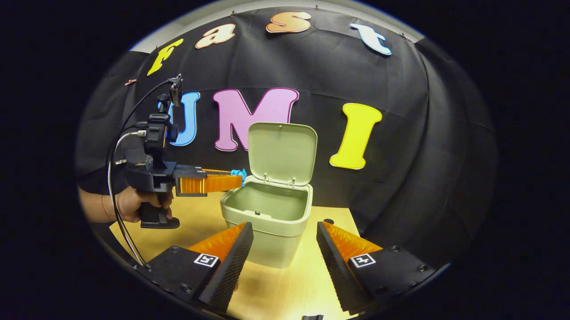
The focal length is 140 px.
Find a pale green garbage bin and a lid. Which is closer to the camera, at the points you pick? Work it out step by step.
Pale green garbage bin: pixel (270, 202), depth: about 47.6 cm
Lid: pixel (282, 142), depth: about 37.0 cm
Compare the depths: 37.0 < 47.6
Answer: lid
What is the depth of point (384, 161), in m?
0.498
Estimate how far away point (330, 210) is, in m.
0.678
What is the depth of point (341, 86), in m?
0.406
